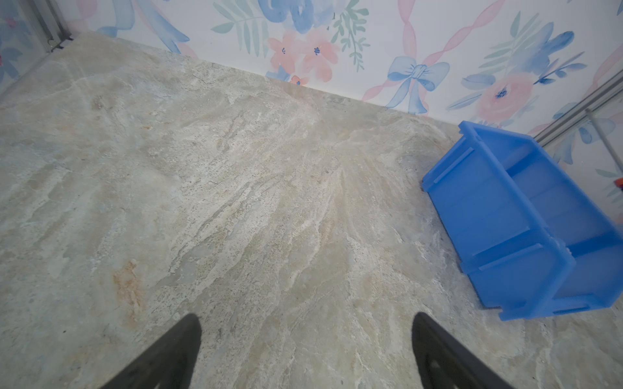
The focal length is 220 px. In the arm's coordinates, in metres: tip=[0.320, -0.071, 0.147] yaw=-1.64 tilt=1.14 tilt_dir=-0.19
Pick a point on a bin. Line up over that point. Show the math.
Bin: at (537, 243)
Spot straight below the gripper: (266, 352)
Error right in the picture ≈ 0.270 m
Error up in the picture ≈ 0.087 m
Picture right, in the arm's axes = (cos(yaw), sin(yaw)) = (cos(-1.64), sin(-1.64)) = (-0.069, -0.998)
Picture up, in the arm's axes = (-sin(yaw), cos(yaw)) = (0.998, -0.069)
Move = error right × picture right + error up × picture up = 0.270 × (-0.069, -0.998) + 0.087 × (0.998, -0.069) = (0.068, -0.275) m
New position = tip + move = (0.320, -0.071) + (0.068, -0.275) = (0.388, -0.346) m
Distance to move = √(0.068² + (-0.275)²) = 0.283 m
Lined up before the move (within 0.02 m)? 0.283 ≥ 0.02, so no
